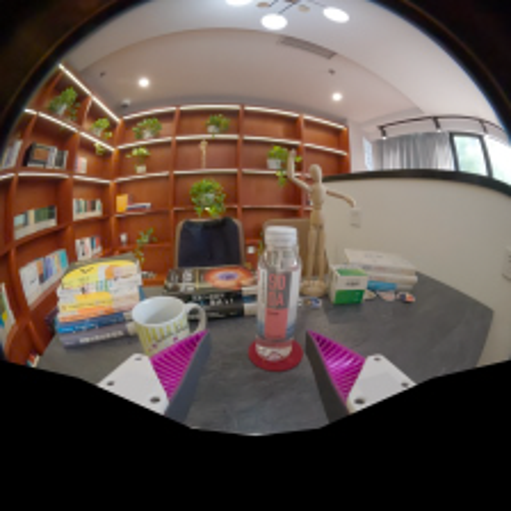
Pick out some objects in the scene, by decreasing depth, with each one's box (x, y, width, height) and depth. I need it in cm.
1. green potted plant: [132, 228, 25, 39], 227.8 cm
2. green potted plant: [267, 146, 36, 41], 226.1 cm
3. green potted plant: [189, 178, 37, 39], 219.9 cm
4. green potted plant: [205, 114, 25, 23], 202.9 cm
5. wooden bookshelf: [0, 66, 349, 297], 194.8 cm
6. green potted plant: [125, 146, 26, 27], 190.3 cm
7. green potted plant: [132, 119, 30, 20], 180.6 cm
8. black chair: [173, 217, 71, 50], 103.5 cm
9. book: [344, 249, 71, 27], 52.6 cm
10. book: [164, 265, 94, 29], 48.3 cm
11. wooden mannequin figure: [287, 151, 69, 146], 45.5 cm
12. green and white box: [328, 265, 39, 41], 43.3 cm
13. red round coaster: [249, 340, 54, 32], 29.2 cm
14. white mug: [132, 297, 76, 59], 27.5 cm
15. clear plastic bottle: [256, 226, 45, 137], 24.4 cm

